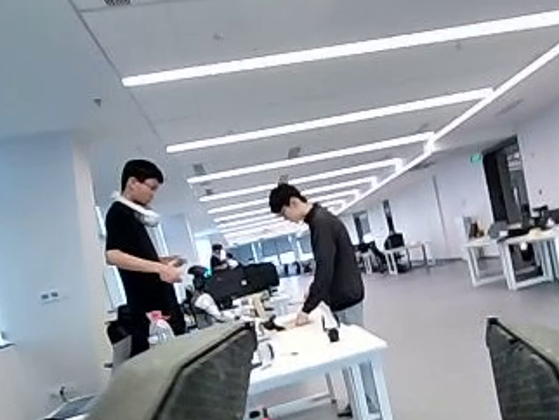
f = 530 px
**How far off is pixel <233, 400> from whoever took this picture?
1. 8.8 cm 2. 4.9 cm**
1.

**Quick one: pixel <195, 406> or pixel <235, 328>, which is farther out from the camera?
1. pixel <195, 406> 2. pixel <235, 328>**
2.

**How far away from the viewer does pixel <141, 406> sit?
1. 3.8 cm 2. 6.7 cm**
2.

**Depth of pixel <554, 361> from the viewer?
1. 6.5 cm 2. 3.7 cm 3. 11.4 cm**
1.

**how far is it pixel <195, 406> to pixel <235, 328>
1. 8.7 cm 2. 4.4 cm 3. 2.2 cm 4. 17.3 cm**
3.

